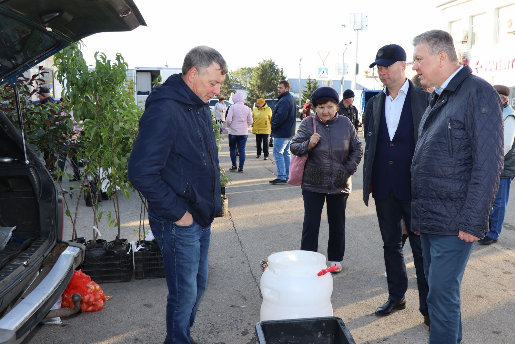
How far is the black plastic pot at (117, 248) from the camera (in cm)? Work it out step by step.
Edge pixels: (106, 249), (130, 245)
Actual size ~ 24.4 cm
Size in the image = sqrt((130 - 106)**2 + (249 - 245)**2) = 24 px
Focal length ~ 510 px
Distance = focal length * actual size / size in the image = 510 * 24.4 / 24 = 518.5 cm
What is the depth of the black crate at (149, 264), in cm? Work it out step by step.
Edge pixels: (134, 264), (164, 264)
Actual size ~ 30.2 cm
Size in the image = 164 - 134 = 30 px
Distance = focal length * actual size / size in the image = 510 * 30.2 / 30 = 513.4 cm
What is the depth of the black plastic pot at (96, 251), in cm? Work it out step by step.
Edge pixels: (85, 251), (106, 250)
Actual size ~ 20.7 cm
Size in the image = sqrt((106 - 85)**2 + (251 - 250)**2) = 21 px
Distance = focal length * actual size / size in the image = 510 * 20.7 / 21 = 502.7 cm
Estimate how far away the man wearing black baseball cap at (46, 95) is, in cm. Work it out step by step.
Edge pixels: (43, 87), (43, 104)
Actual size ~ 18.9 cm
Size in the image = 104 - 87 = 17 px
Distance = focal length * actual size / size in the image = 510 * 18.9 / 17 = 567.0 cm
